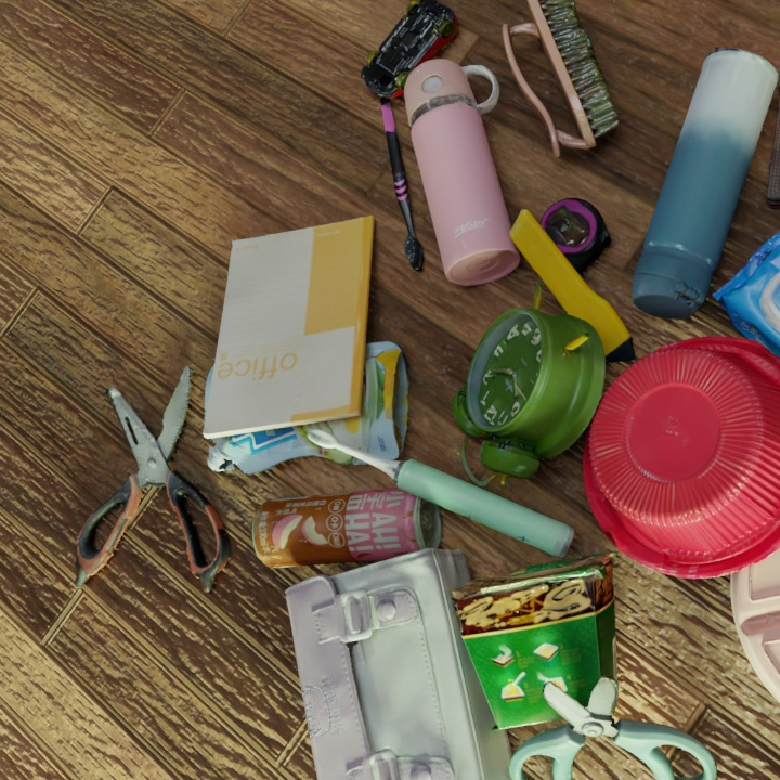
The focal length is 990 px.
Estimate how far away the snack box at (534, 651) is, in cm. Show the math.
Edges: (461, 637), (614, 601)
Physical size across the view ≈ 11.6 cm
Apparent size = √((614 − 461)² + (637 − 601)²) = 157 px
Distance from the camera = focal length × physical size ÷ apparent size = 990 × 11.6 ÷ 157 = 73.1 cm
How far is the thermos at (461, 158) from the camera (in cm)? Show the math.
Edges: (445, 58), (474, 285)
Physical size across the view ≈ 20.0 cm
Apparent size = √((474 − 445)² + (285 − 58)²) = 229 px
Distance from the camera = focal length × physical size ÷ apparent size = 990 × 20.0 ÷ 229 = 86.5 cm
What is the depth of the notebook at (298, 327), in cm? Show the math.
Edges: (290, 230), (290, 426)
Physical size across the view ≈ 17.3 cm
Apparent size = 426 − 230 = 196 px
Distance from the camera = focal length × physical size ÷ apparent size = 990 × 17.3 ÷ 196 = 87.4 cm
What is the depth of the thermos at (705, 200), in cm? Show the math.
Edges: (748, 51), (659, 317)
Physical size across the view ≈ 22.8 cm
Apparent size = √((748 − 659)² + (317 − 51)²) = 280 px
Distance from the camera = focal length × physical size ÷ apparent size = 990 × 22.8 ÷ 280 = 80.6 cm
